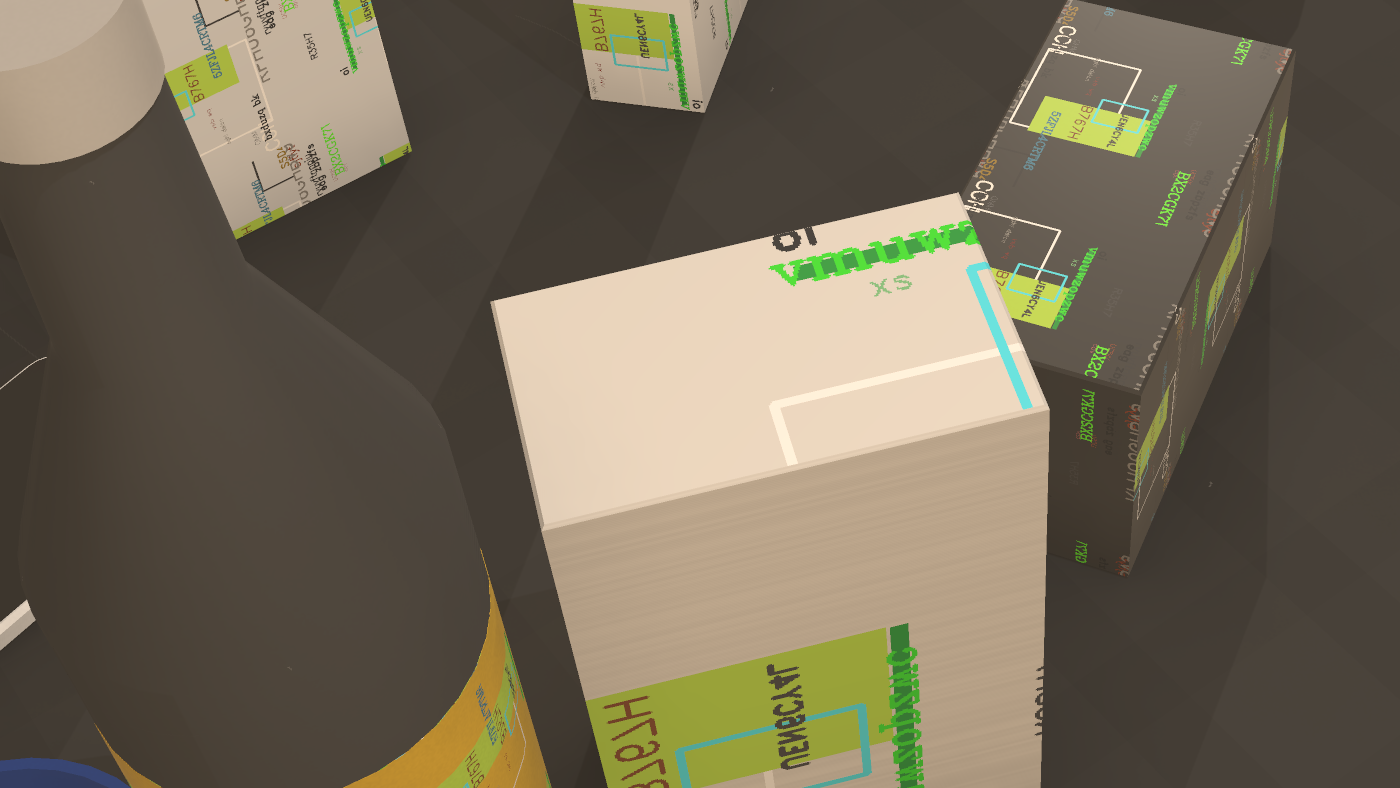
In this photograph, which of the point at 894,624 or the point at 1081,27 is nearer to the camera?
the point at 894,624

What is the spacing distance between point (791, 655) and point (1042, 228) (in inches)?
5.96

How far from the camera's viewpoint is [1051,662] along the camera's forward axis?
58.2 centimetres

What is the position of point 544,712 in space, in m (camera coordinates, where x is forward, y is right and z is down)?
(0.587, -0.039, 0.080)

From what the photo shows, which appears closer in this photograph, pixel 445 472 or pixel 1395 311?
pixel 445 472

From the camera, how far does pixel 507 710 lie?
0.440 meters

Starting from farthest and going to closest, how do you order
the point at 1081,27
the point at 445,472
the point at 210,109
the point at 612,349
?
the point at 210,109 > the point at 1081,27 > the point at 612,349 > the point at 445,472

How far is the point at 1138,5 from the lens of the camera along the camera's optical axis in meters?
0.731

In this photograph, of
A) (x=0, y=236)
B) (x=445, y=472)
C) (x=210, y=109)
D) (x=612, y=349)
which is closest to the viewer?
(x=445, y=472)

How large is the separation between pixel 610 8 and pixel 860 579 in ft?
0.937

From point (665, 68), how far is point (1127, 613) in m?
0.228

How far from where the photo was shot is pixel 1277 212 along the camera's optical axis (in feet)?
2.197

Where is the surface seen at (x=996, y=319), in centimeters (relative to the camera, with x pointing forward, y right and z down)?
(44.6, 5.7, -1.4)

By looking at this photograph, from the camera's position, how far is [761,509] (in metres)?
0.435

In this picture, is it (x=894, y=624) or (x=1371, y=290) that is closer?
(x=894, y=624)

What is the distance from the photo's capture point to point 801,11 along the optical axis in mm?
745

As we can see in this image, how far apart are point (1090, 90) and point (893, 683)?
0.618 feet

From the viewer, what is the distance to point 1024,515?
45.5 centimetres

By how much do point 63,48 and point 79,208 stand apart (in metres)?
0.027

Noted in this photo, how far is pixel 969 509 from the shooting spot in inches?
17.71

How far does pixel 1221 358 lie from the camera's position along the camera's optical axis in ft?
2.088

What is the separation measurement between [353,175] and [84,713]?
0.194 m

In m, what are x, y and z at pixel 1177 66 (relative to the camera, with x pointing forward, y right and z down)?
(0.605, 0.124, -0.085)
